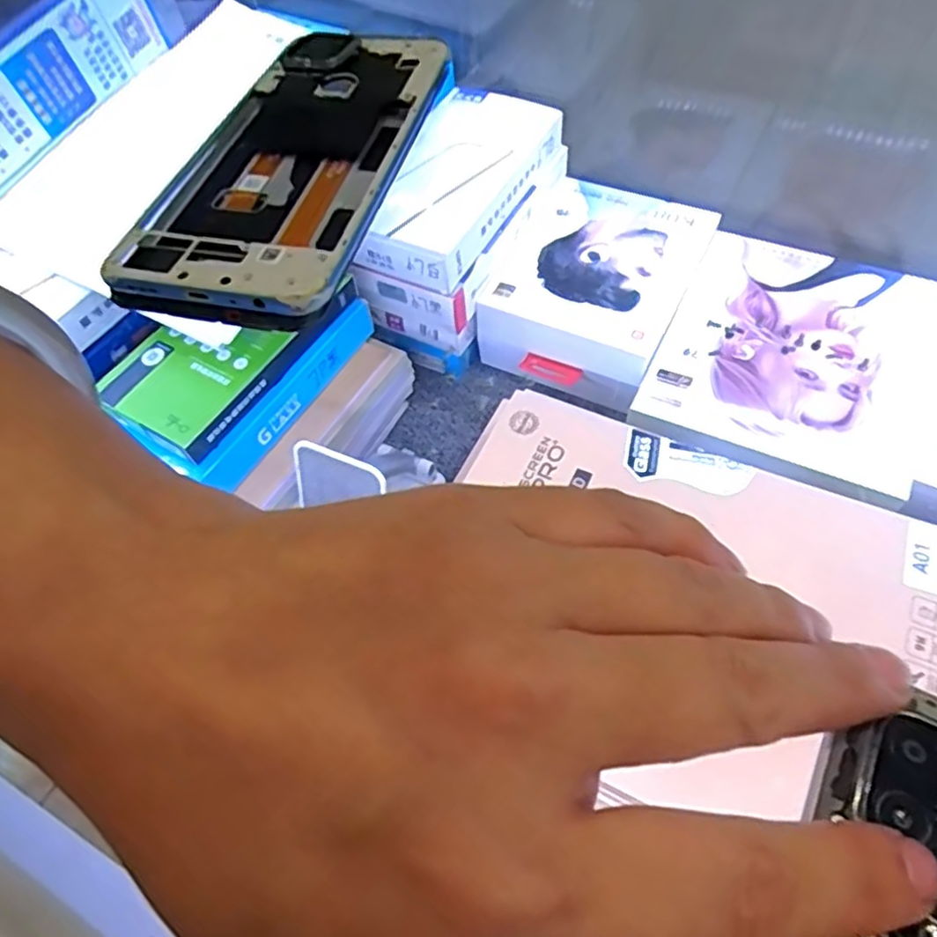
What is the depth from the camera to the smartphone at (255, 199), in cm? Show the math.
Edge pixels: (424, 39), (184, 316)
Real size parallel to the image plane ≈ 13.3 cm
Apparent size = √((424 − 184)² + (316 − 39)²) = 367 px
Focal length ≈ 650 px
Distance from the camera = focal length × real size / apparent size = 650 × 13.3 / 367 = 23.6 cm
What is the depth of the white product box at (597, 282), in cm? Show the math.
Edge pixels: (632, 193), (538, 384)
Real size parallel to the image plane ≈ 17.2 cm
Apparent size = √((632 − 538)² + (384 − 193)²) = 213 px
Distance from the camera = focal length × real size / apparent size = 650 × 17.2 / 213 = 52.5 cm
